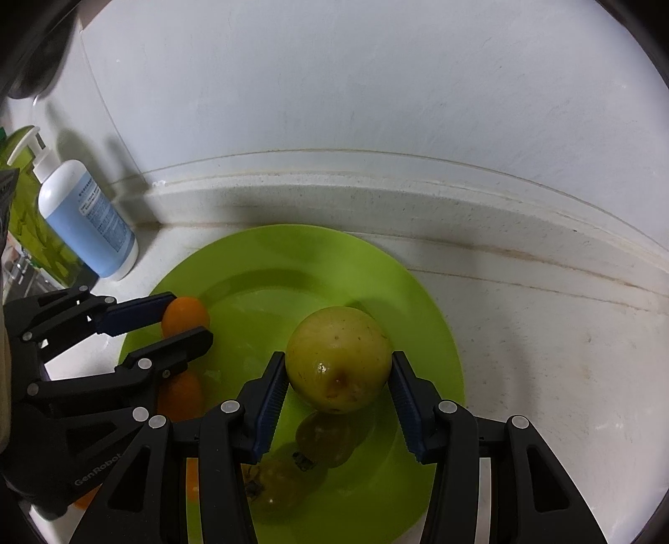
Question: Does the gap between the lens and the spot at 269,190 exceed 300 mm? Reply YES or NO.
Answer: NO

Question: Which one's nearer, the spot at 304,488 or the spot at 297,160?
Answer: spot at 304,488

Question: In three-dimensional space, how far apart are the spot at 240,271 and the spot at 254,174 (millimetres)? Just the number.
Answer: 75

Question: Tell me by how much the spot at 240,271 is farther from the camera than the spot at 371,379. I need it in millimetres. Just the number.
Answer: 73

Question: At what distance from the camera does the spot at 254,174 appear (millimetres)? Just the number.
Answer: 174

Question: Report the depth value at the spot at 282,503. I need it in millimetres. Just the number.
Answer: 83

